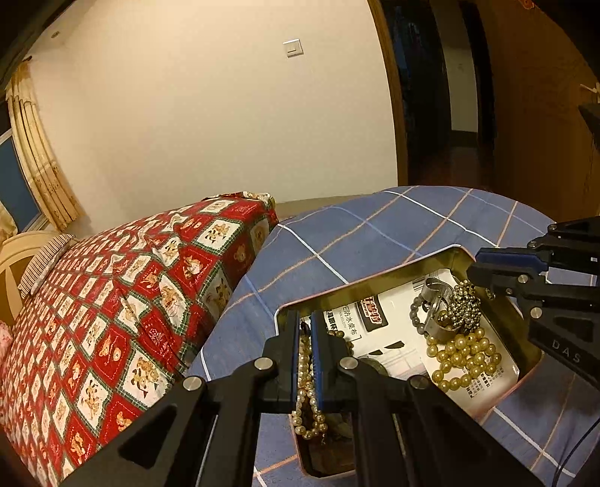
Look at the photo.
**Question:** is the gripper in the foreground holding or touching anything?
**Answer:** it looks to be at a string of pale gold beads in the tin, though it's hard to tell if it has a grip on them.

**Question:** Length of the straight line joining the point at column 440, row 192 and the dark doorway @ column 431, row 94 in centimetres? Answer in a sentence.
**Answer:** Between the point at column 440, row 192 and the dark doorway @ column 431, row 94, the distance is 277.0 centimetres.

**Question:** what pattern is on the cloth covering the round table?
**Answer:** crossing white and tan lines

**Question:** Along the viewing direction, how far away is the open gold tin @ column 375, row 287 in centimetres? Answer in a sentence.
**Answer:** The z-distance from the camera to the open gold tin @ column 375, row 287 is 21.3 centimetres.

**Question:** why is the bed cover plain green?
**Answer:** it's not plain green, it's mostly red with patterned squares.

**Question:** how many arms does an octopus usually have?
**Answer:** eight arms

